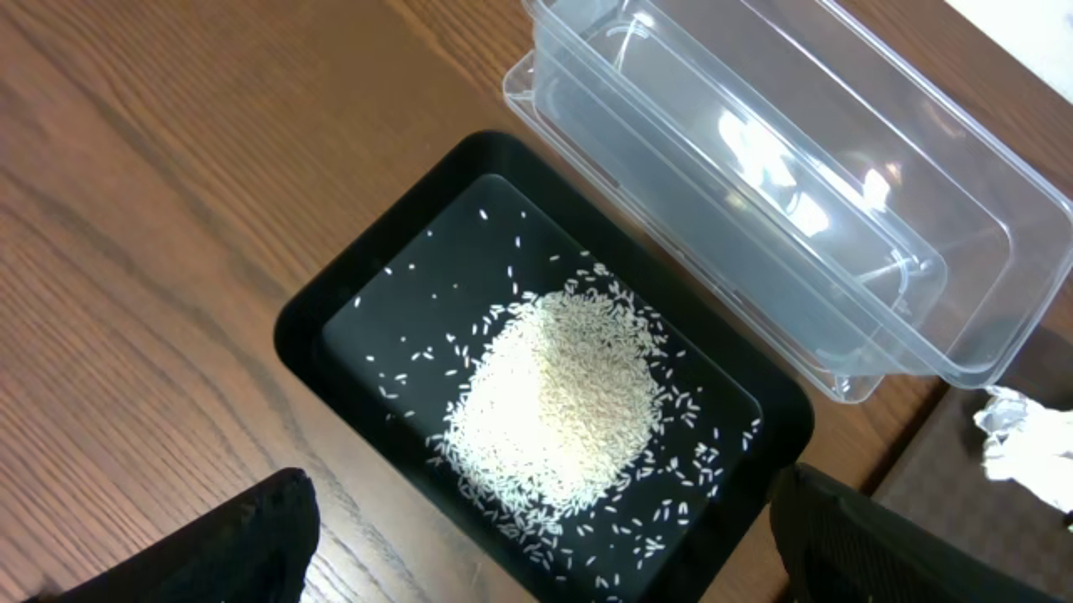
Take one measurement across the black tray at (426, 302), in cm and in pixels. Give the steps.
Real span: about 28.7 cm
Opposite edges: (377, 223), (730, 552)
Span in pixels = sqrt((730 - 377)^2 + (552 - 223)^2) = 483 px
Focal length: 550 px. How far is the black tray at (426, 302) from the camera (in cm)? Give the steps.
Distance = focal length * real span / span in pixels = 550 * 28.7 / 483 = 32.7 cm
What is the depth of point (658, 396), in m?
0.34
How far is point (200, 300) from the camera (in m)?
0.33
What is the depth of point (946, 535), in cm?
34.8
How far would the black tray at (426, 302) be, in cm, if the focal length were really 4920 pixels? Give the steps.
Distance = focal length * real span / span in pixels = 4920 * 28.7 / 483 = 292.3 cm
